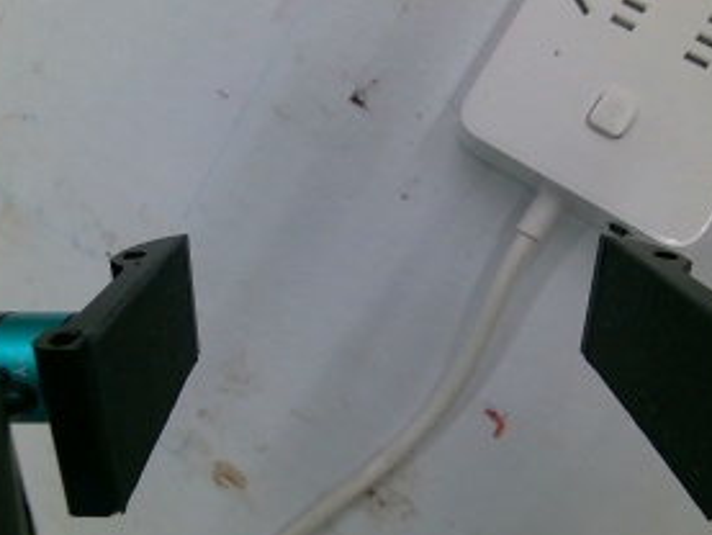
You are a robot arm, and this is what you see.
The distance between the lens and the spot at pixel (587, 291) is 20.8 cm.
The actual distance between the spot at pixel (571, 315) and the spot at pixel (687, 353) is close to 12.9 cm.
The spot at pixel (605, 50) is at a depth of 17.9 cm.
